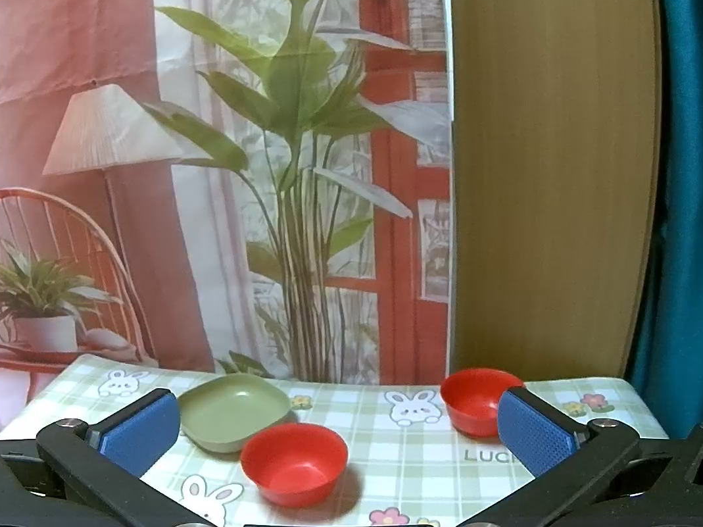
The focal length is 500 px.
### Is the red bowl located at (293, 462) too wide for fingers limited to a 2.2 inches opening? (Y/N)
Y

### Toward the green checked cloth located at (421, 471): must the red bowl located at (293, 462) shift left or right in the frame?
right

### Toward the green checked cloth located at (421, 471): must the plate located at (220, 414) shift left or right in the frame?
right

